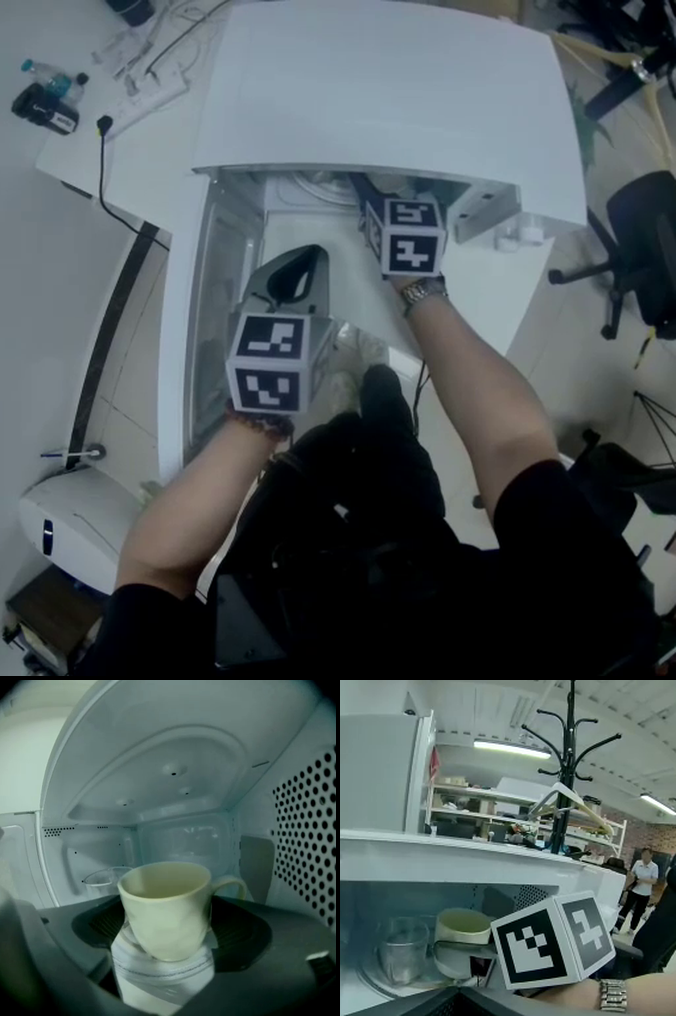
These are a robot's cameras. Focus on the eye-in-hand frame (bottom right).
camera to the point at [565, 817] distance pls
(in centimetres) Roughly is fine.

75 cm from the camera.

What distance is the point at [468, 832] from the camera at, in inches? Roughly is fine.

Estimated at 118 in.

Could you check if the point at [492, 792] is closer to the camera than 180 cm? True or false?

False.

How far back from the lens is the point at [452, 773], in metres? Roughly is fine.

3.49 m.

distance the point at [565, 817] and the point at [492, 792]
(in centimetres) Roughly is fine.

About 286 cm.

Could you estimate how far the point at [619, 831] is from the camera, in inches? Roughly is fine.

Roughly 163 in from the viewpoint.

